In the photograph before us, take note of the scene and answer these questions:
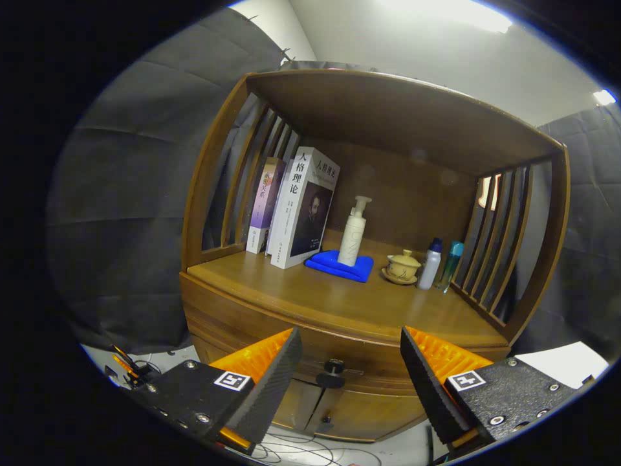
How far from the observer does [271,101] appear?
0.348 m

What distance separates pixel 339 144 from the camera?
0.549m

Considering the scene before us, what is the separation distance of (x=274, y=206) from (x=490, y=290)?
1.620 ft

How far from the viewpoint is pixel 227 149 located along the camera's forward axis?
88.0cm

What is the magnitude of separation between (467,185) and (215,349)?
0.728 meters

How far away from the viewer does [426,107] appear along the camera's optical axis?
0.234m

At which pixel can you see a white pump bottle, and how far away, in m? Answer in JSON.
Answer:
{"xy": [353, 233], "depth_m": 0.460}

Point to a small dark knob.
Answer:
(332, 373)

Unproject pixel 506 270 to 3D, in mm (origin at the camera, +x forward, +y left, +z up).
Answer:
(243, -334, -73)

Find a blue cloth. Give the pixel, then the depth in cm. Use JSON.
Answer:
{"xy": [338, 269], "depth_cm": 42.7}

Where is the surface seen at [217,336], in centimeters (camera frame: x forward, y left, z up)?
(27.5, 15.7, -18.2)

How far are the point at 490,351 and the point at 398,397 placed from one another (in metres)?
0.158

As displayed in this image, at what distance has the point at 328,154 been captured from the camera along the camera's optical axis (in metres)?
0.561

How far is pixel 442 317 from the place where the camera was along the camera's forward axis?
0.275m

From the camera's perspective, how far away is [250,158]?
15.45 inches

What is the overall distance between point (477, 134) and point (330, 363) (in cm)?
46.5

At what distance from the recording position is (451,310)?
30.0 centimetres

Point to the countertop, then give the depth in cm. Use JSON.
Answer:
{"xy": [345, 301], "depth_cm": 31.2}

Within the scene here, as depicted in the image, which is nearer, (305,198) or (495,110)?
(495,110)

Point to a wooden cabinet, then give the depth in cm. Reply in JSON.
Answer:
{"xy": [241, 304], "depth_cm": 25.9}

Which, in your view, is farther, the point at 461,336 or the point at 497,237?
the point at 497,237

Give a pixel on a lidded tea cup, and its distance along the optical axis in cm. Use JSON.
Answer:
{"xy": [402, 266], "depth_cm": 41.4}

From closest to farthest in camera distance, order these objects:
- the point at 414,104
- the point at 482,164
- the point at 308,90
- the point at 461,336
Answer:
1. the point at 461,336
2. the point at 414,104
3. the point at 308,90
4. the point at 482,164
